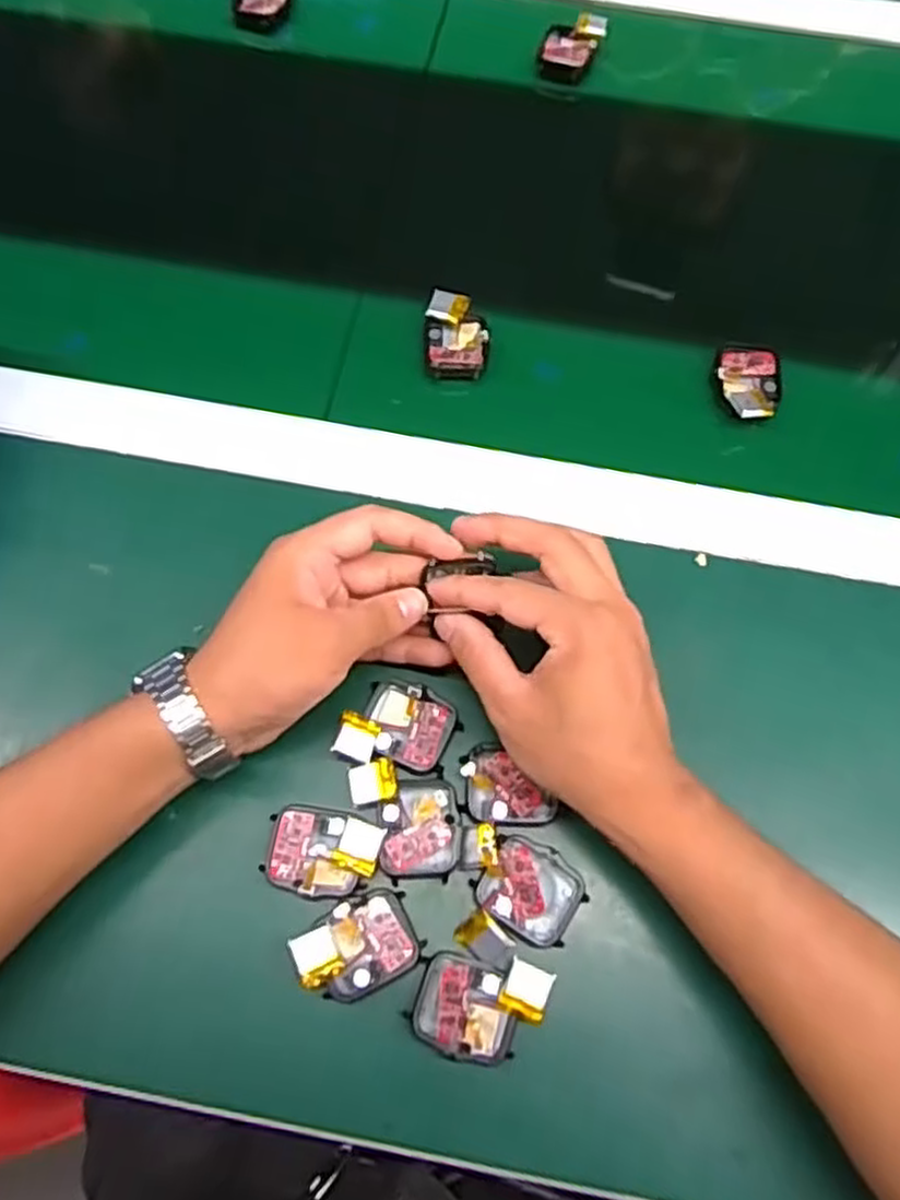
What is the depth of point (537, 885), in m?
0.360
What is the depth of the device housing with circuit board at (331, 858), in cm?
37.4
